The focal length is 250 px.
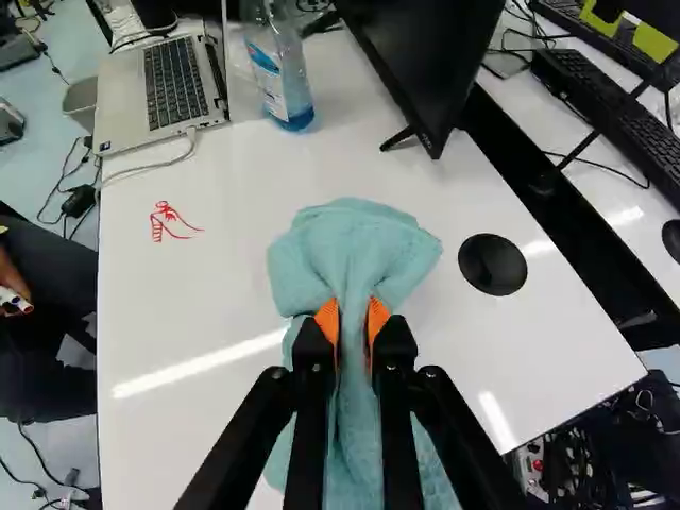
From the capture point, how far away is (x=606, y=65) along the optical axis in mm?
496

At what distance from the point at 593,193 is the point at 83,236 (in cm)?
193.7

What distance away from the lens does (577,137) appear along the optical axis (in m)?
0.421

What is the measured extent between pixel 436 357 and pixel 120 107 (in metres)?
0.668

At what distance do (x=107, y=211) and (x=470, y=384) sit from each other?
551 millimetres

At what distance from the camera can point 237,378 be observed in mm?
285

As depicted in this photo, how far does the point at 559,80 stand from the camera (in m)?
0.449

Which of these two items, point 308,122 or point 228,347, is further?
point 308,122

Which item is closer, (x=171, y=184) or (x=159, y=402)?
(x=159, y=402)

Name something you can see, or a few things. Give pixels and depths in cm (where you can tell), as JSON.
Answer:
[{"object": "clear bottle", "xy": [278, 66]}, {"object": "flat black disc", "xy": [493, 265], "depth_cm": 33.6}, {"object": "pale cord", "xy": [159, 166]}, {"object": "dark monitor", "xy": [419, 52], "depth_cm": 31.4}, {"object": "glossy white table", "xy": [214, 307], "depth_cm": 31.8}, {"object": "open laptop", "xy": [159, 90], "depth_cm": 46.4}]

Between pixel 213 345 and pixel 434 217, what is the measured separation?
1.101ft

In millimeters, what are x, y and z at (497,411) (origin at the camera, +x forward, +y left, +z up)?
(271, -159, -157)

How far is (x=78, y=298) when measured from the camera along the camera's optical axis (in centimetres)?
60.2

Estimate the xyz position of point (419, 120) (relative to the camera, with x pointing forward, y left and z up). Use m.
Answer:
(0.359, -0.099, 0.205)

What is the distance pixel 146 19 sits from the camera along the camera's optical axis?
0.543 meters

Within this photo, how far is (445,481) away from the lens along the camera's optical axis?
13.8 centimetres

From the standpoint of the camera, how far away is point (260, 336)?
304mm

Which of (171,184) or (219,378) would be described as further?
(171,184)
